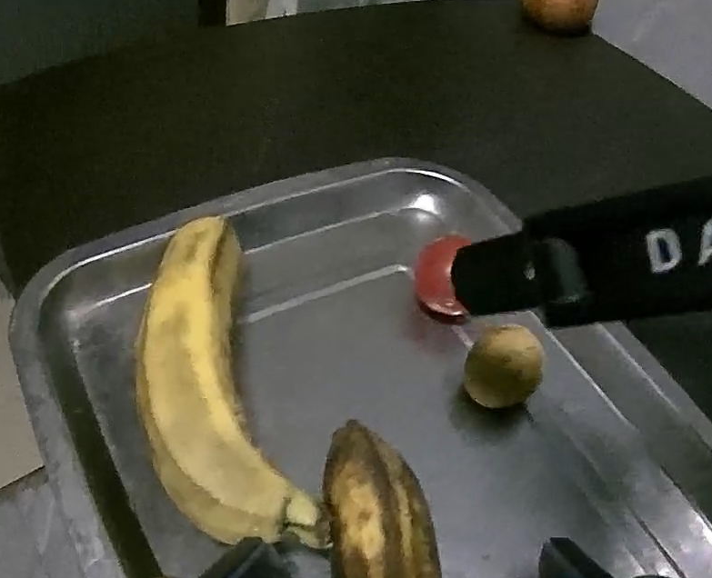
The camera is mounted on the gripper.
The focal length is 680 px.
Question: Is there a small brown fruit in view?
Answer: yes

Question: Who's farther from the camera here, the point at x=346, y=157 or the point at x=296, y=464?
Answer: the point at x=346, y=157

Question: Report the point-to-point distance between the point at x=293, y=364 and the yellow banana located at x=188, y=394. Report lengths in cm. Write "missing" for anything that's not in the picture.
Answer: about 6.1 cm

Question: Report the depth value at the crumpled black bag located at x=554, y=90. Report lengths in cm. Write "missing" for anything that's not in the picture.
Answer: missing

